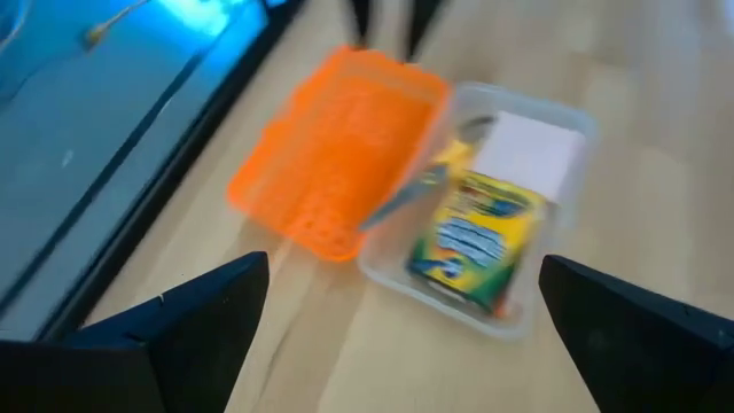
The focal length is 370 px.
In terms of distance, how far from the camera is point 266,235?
359 millimetres

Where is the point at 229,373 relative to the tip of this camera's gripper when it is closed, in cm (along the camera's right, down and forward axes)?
(-4.3, 1.9, -2.2)

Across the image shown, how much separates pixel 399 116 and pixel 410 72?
0.050 metres

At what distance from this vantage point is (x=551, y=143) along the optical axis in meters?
0.318

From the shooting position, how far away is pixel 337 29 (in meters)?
0.497

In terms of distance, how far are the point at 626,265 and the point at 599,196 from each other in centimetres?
6.4

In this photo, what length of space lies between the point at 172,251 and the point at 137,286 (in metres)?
0.044

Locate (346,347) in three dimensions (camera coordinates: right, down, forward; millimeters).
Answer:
(-19, 110, 297)

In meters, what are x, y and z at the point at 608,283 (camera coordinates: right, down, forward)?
(0.055, 0.017, 0.085)

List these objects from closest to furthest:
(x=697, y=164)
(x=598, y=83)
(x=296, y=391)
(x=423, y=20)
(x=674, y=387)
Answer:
(x=674, y=387) < (x=423, y=20) < (x=296, y=391) < (x=697, y=164) < (x=598, y=83)

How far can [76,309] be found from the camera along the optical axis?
1.119ft

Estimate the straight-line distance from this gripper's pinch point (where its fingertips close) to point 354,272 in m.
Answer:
0.222

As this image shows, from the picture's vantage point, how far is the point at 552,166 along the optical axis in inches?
12.08

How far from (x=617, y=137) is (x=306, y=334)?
0.338 m

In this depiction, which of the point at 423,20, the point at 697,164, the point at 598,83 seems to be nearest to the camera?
the point at 423,20

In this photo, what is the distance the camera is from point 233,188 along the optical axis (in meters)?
0.357

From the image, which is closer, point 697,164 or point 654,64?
point 697,164

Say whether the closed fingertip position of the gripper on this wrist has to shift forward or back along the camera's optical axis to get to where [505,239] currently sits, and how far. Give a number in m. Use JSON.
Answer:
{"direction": "forward", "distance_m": 0.164}

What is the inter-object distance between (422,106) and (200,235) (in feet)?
0.872

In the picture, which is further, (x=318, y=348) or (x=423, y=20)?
(x=318, y=348)

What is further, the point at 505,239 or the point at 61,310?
the point at 61,310

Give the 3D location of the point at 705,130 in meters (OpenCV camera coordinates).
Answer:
(0.309, -0.074, 0.339)

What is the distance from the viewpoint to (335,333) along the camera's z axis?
0.304 metres

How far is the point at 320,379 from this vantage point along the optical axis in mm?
289

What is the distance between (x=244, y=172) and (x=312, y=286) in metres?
0.129

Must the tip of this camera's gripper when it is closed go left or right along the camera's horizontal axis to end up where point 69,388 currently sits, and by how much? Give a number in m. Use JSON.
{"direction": "left", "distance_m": 0.048}

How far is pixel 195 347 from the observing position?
0.237 ft
